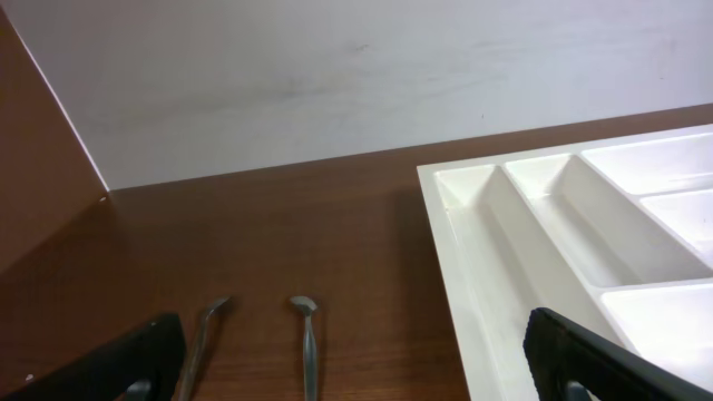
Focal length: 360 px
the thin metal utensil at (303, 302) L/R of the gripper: left
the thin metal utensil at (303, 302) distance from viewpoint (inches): 13
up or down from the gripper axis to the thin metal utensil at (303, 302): down
